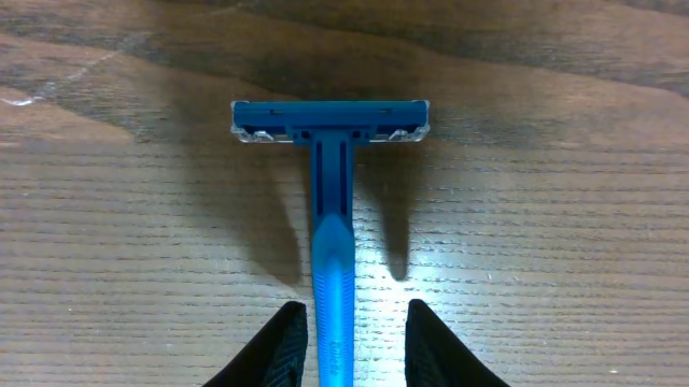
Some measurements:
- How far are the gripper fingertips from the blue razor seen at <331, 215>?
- 4 cm in a straight line.
